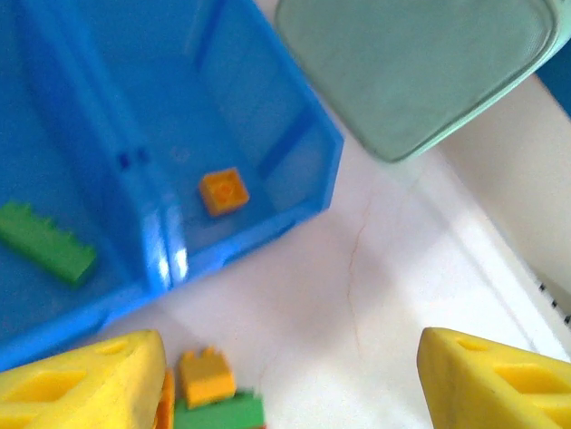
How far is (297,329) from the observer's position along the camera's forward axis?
31.6cm

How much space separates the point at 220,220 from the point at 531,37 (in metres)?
0.307

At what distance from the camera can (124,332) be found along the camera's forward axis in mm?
255

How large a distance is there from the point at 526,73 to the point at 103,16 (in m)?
0.363

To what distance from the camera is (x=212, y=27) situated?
1.087ft

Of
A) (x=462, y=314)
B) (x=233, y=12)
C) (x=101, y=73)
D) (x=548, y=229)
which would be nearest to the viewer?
(x=101, y=73)

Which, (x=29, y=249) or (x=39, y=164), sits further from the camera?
(x=39, y=164)

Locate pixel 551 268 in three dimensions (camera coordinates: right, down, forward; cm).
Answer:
(42.8, 8.6, 56.7)

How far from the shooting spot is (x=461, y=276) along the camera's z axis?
0.442 m

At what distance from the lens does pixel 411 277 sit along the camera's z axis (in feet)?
1.323

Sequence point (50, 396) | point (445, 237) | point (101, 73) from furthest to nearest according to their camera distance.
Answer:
1. point (445, 237)
2. point (101, 73)
3. point (50, 396)

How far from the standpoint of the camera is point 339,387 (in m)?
0.312

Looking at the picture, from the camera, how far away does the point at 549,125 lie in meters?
0.491

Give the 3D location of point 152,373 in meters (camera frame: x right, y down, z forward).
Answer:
(-0.033, 0.039, 0.087)

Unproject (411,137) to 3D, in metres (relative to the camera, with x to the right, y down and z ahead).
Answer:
(0.145, -0.088, 0.407)

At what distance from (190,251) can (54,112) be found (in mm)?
142

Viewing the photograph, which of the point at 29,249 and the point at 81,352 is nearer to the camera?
the point at 81,352

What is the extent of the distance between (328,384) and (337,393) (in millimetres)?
12

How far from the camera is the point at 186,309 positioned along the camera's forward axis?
0.280 metres

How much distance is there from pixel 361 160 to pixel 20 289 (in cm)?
35.9

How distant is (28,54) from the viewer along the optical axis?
24.8 centimetres

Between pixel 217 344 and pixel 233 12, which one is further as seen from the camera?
pixel 233 12

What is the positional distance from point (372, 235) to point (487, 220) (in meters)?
0.227
